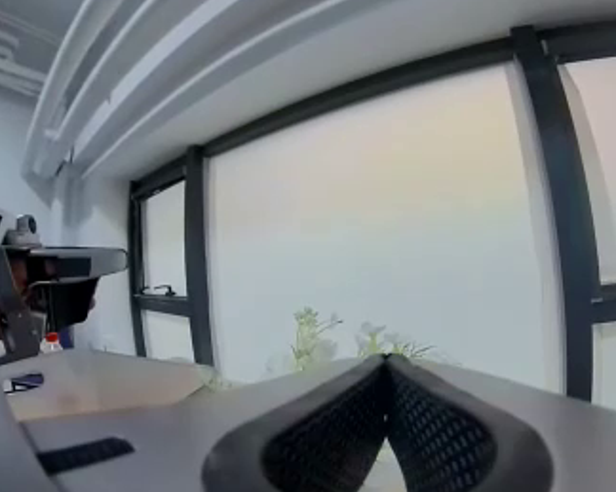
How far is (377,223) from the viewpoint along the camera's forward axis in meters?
0.99

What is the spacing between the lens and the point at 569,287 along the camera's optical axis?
0.56 m

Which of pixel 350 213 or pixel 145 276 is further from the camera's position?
pixel 145 276

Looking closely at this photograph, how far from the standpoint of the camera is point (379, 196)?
0.98 metres

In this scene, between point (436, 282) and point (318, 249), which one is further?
point (318, 249)

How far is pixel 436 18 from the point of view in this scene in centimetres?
62.1

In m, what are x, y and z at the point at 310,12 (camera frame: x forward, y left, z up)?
(0.794, 0.034, 0.769)

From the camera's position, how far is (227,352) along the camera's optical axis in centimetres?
152.3

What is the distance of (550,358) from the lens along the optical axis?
64.5 centimetres

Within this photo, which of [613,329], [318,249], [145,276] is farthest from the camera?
[145,276]

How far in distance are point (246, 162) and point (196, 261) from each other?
58.0cm

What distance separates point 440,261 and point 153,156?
170.1 centimetres

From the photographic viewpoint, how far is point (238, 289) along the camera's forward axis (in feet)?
4.74

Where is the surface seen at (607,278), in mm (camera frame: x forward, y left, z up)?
(517, -799, -118)

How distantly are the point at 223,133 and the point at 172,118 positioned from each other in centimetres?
27.1

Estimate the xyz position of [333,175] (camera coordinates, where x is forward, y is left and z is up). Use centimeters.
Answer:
(109.9, -9.3, 27.2)

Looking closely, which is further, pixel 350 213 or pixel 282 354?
pixel 282 354

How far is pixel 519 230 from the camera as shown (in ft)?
2.29

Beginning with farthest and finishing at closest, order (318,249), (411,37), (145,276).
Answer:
1. (145,276)
2. (318,249)
3. (411,37)

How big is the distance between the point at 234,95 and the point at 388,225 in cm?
79.6

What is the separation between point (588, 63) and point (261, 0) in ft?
3.67

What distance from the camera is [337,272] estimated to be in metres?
1.09

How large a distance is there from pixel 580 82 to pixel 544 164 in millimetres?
309
